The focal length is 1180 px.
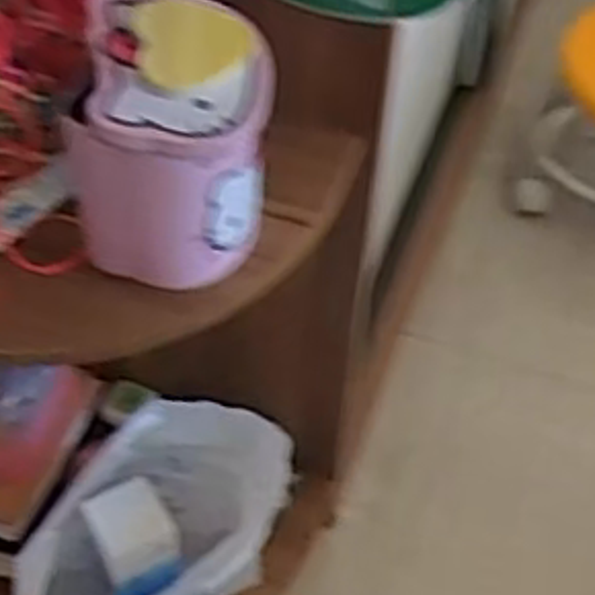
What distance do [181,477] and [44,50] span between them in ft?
1.47

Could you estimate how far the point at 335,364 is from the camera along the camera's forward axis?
1296 mm

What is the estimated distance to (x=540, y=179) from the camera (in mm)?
1699

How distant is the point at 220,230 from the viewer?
2.561ft

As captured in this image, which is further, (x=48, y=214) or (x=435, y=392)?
(x=435, y=392)

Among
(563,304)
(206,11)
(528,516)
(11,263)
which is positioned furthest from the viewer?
(563,304)

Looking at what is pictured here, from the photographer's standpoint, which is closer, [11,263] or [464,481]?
[11,263]

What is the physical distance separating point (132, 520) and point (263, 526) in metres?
0.12

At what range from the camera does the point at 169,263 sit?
79.1 cm

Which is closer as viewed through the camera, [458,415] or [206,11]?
[206,11]

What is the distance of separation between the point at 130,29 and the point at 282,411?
2.075 feet

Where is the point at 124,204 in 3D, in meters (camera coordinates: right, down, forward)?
(-0.109, -0.058, 0.749)

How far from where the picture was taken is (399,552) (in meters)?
1.39

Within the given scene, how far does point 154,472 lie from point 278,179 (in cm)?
39.7

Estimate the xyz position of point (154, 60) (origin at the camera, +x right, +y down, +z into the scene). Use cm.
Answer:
(-8.6, -14.1, 72.5)

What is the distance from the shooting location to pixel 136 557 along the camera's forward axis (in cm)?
107.9

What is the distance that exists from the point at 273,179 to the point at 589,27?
0.98m

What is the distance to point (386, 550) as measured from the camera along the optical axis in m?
1.39

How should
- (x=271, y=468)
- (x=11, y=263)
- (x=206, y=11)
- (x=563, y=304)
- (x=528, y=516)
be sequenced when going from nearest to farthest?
(x=206, y=11), (x=11, y=263), (x=271, y=468), (x=528, y=516), (x=563, y=304)

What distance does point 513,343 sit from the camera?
1.60m

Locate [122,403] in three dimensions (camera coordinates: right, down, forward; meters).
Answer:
(-0.191, 0.116, 1.283)

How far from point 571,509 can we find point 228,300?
0.80 metres

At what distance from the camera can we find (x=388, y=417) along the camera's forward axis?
151.5cm
